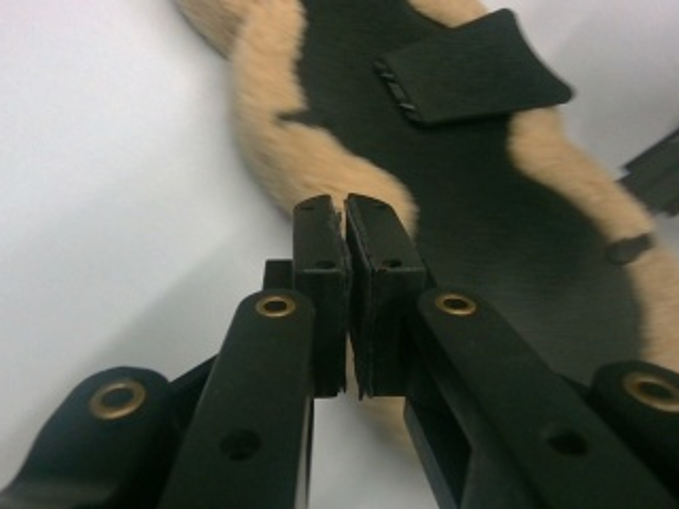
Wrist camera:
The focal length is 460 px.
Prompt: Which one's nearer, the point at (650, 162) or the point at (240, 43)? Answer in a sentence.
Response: Pretty sure it's the point at (240, 43).

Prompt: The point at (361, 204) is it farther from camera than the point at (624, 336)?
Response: nope

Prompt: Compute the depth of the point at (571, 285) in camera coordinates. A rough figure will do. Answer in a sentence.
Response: It's 0.16 m away.

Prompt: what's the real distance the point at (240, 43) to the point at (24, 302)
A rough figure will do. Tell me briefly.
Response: approx 0.11 m

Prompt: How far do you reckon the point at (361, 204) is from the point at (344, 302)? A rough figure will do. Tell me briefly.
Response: approx 0.03 m

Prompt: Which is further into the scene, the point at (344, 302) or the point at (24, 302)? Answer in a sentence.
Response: The point at (24, 302) is further.

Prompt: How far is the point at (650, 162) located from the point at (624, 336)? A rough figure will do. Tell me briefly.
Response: approx 0.09 m

